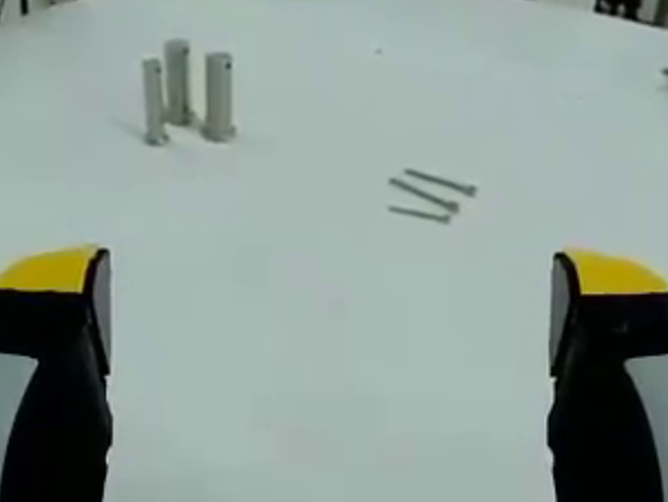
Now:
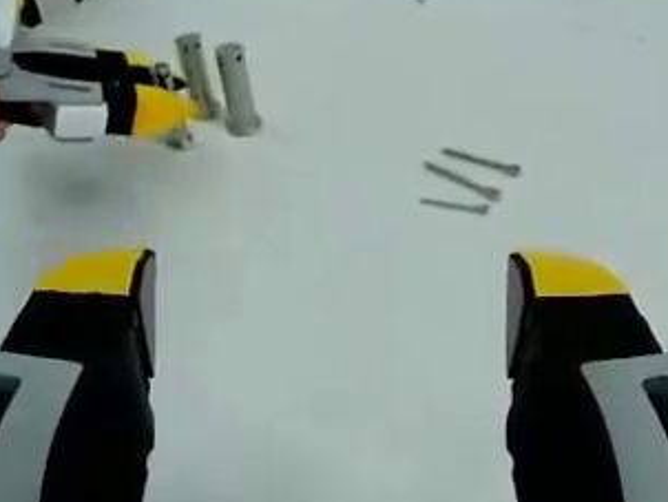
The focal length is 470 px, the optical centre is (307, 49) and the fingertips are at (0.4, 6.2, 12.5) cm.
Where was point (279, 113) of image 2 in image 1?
[250, 126]
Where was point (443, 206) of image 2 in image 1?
[409, 214]
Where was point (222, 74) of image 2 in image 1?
[207, 79]
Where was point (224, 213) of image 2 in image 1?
[200, 204]
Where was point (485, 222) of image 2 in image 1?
[447, 229]
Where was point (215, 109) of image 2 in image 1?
[190, 116]
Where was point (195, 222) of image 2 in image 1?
[164, 212]
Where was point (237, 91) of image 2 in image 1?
[219, 98]
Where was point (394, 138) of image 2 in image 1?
[360, 156]
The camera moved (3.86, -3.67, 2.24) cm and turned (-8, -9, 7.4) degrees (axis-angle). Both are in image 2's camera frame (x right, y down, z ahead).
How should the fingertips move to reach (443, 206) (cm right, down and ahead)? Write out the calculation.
In image 1: (409, 214)
Lens distortion: large, but it has little effect on this depth
Corrected for the turn = (409, 214) rotated by (8, 9, -7.4) degrees = (501, 130)
Disparity in y = 130 - 206 = -76 px
Pixels from centre = 130 - 49 = 81 px
Depth = (focal length * move down - pixels from centre * move ahead) / disparity = (470 * (-3.67) - 81 * 2.24) / (-76) = (-1724.9 - 181.44) / (-76) = -1906.34 / (-76) = 25.1 cm
Right of the camera ~ 7.8 cm
Down from the camera ~ 9.0 cm
Offset = (right, down, depth) - fingertips = (7.8, 9.0, 25.1) - (0.4, 6.2, 12.5) = (7.4, 2.8, 12.6) cm
Between the fingers? no
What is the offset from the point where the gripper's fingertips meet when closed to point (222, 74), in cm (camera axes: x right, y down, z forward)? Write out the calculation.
In image 1: (207, 79)
Lens distortion: small
Corrected for the turn = (207, 79) rotated by (8, 9, -7.4) degrees = (283, 21)
Disparity in x = 283 - 222 = 61 px
Pixels from centre = 283 - 307 = -24 px
Depth = (focal length * move right - pixels from centre * move ahead) / disparity = (470 * 3.86 - (-24) * 2.24) / 61 = (1814.2 - (-53.76)) / 61 = 1867.96 / 61 = 30.6 cm
Right of the camera = (x - centre x) * depth / focal length = (222 - 307) * 30.6 / 470 = -5.5 cm
Down from the camera = (y - centre y) * depth / focal length = (74 - 49) * 30.6 / 470 = 1.6 cm
Offset = (right, down, depth) - fingertips = (-5.5, 1.6, 30.6) - (0.4, 6.2, 12.5) = (-5.9, -4.6, 18.1) cm
Between the fingers? no
